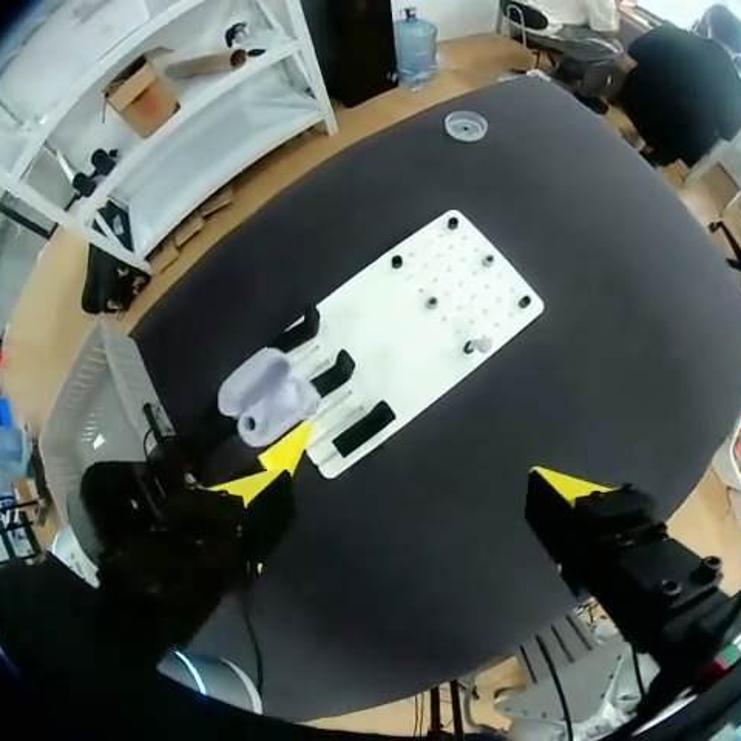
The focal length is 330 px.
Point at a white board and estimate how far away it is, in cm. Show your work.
Location: (406, 340)
Endpoints: (349, 281), (440, 397)
Size in pixels = sqrt((440 - 349)^2 + (397 - 281)^2) = 147 px
Actual size: about 15.7 cm
Distance = focal length * actual size / size in pixels = 330 * 15.7 / 147 = 35.2 cm
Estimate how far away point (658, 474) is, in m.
0.313
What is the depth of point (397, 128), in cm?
38.9
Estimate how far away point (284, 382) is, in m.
0.170
